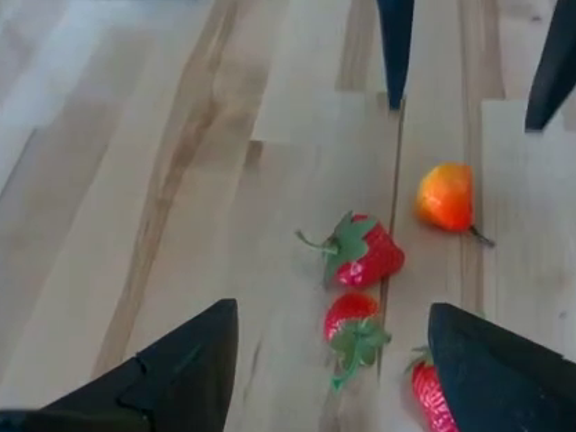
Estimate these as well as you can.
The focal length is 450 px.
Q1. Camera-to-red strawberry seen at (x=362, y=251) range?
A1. About 189 mm.

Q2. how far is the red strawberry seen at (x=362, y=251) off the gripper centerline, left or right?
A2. Right 19 mm.

